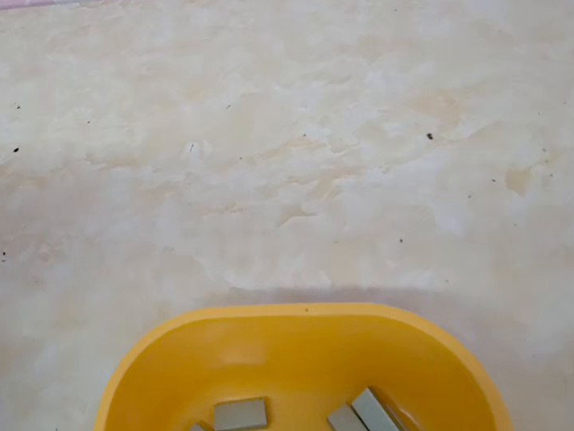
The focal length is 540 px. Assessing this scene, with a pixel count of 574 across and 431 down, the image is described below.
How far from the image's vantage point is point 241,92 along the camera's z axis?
1.457ft

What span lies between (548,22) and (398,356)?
1.039 feet

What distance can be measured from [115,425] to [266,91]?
283mm

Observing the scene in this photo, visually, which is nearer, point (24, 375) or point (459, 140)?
point (24, 375)

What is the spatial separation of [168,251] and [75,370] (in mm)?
91

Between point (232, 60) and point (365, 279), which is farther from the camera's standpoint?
point (232, 60)

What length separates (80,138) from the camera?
1.421ft

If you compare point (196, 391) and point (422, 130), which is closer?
point (196, 391)

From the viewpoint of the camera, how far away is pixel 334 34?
0.476 metres

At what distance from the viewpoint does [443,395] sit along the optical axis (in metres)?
0.255

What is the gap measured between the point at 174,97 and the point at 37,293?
19.1 centimetres

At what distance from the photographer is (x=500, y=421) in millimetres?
220

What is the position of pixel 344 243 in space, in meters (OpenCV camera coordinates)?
(0.032, 0.016, 0.351)

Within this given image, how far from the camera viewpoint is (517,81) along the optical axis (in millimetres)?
420

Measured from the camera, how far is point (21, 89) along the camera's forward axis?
0.481 meters

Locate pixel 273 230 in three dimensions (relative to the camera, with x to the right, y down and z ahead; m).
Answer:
(-0.012, 0.008, 0.360)

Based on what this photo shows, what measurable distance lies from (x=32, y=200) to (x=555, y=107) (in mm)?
381

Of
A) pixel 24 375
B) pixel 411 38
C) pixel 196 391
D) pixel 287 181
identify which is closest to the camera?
pixel 196 391

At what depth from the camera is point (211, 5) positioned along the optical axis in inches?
20.77

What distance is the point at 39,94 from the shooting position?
47.4 centimetres

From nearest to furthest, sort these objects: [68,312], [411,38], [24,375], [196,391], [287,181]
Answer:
[196,391]
[24,375]
[68,312]
[287,181]
[411,38]

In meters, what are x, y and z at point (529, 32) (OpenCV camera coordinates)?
(0.182, -0.134, 0.450)

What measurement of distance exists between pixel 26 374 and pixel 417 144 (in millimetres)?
293
